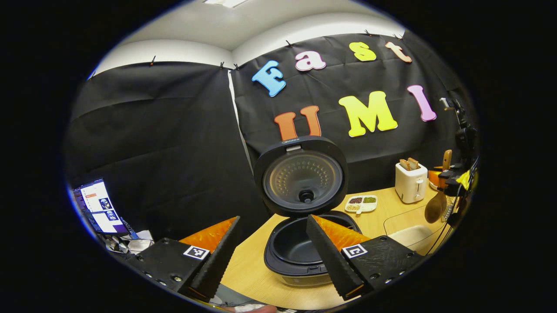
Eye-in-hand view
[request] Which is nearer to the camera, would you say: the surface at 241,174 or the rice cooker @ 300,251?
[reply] In the comparison between the surface at 241,174 and the rice cooker @ 300,251, the closer to the camera is the rice cooker @ 300,251.
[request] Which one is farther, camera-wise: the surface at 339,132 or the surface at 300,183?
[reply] Between the surface at 339,132 and the surface at 300,183, the one lying at greater depth is the surface at 339,132.
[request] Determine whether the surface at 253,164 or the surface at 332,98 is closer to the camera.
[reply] Of the surface at 253,164 and the surface at 332,98, the one in front from the camera's view is the surface at 332,98.
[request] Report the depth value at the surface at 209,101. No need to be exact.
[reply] From the lens, the surface at 209,101 is about 84 centimeters away.
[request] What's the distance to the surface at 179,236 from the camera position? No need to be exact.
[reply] The depth of the surface at 179,236 is 57 centimeters.
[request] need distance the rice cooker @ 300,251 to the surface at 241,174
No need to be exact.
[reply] The Euclidean distance from the rice cooker @ 300,251 to the surface at 241,174 measures 82 centimeters.
